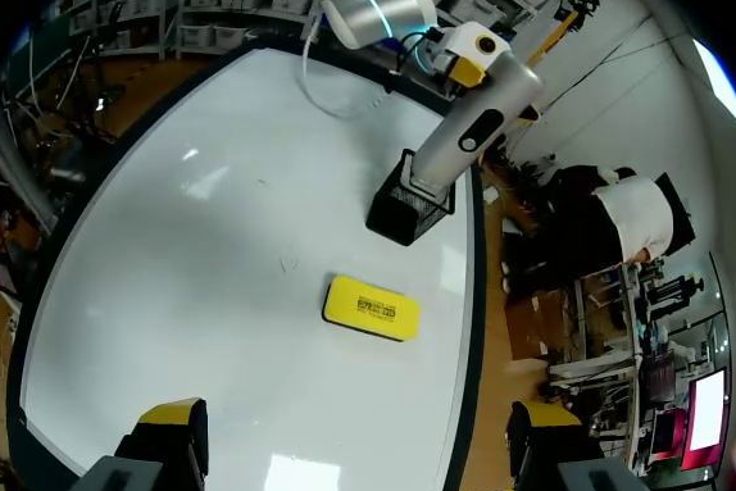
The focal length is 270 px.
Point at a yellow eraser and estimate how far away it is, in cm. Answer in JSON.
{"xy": [359, 307], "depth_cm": 29.5}
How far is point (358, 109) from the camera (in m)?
0.454
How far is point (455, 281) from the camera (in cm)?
39.0
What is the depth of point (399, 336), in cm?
30.0
